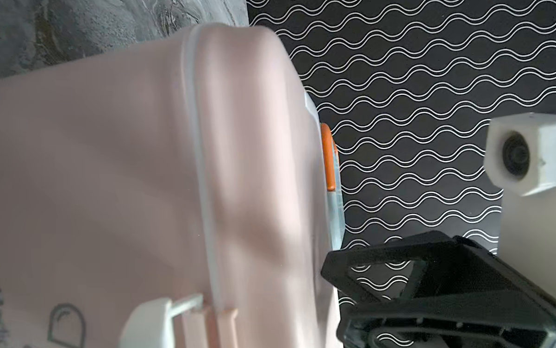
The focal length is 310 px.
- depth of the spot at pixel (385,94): 65.7 cm
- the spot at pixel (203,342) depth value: 9.5 cm
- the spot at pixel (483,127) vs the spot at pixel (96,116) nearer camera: The spot at pixel (96,116)
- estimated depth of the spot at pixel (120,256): 11.4 cm
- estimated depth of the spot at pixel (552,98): 57.7 cm
